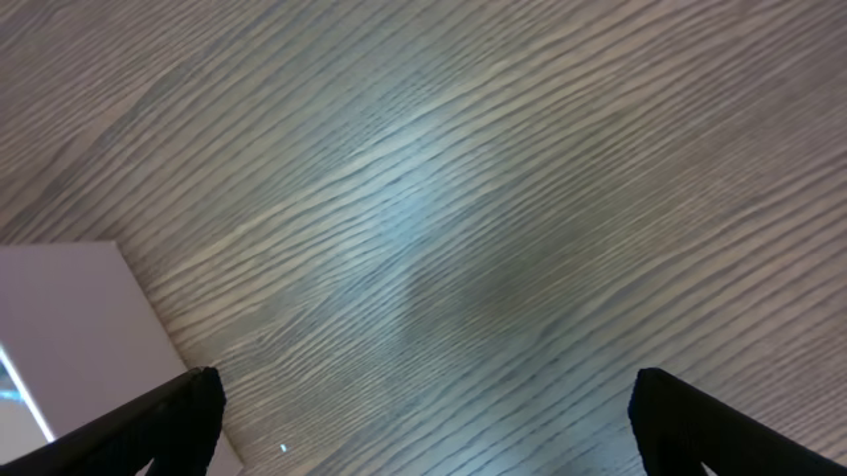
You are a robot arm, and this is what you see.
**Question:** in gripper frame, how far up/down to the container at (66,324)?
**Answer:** down 7.1 centimetres

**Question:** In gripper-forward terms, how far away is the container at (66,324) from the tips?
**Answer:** around 12.1 centimetres

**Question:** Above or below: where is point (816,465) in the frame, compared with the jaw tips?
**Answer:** below

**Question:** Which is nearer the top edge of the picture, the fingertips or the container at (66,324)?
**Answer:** the container at (66,324)

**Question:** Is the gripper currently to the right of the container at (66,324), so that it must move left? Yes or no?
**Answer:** yes

